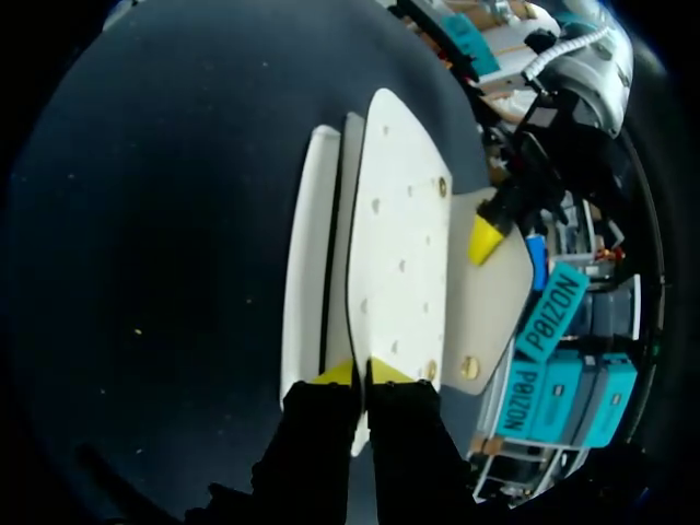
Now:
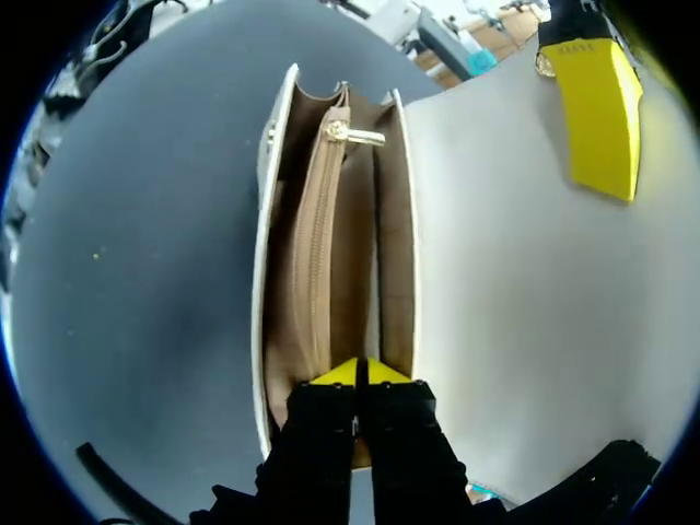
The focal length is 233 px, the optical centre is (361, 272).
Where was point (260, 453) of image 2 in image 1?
hidden
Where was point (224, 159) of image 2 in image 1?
[300, 149]
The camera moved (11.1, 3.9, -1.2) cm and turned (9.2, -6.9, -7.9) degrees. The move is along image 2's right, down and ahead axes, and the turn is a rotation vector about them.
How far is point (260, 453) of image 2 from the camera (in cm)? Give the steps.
In image 1: hidden, so can't triangulate
Depth by eye ≈ 16.0 cm
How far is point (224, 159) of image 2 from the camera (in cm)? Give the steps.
In image 1: (300, 149)
Lens distortion: too large to triangulate
Depth by eye ≈ 16.6 cm
